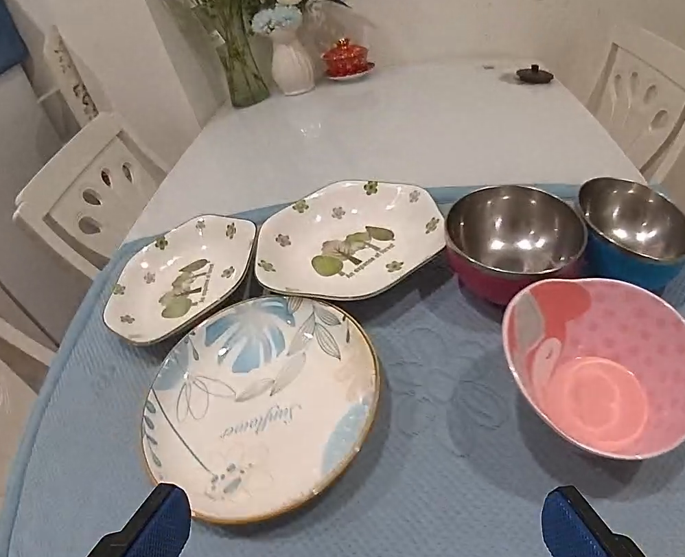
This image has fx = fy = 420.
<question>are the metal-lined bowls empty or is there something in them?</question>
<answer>Both metal-lined bowls are empty.</answer>
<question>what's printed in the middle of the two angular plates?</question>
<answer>green trees with small lettering</answer>
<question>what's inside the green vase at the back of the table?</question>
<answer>it's clear glass, holding plant stems</answer>
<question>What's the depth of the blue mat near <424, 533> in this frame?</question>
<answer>8.8 inches</answer>
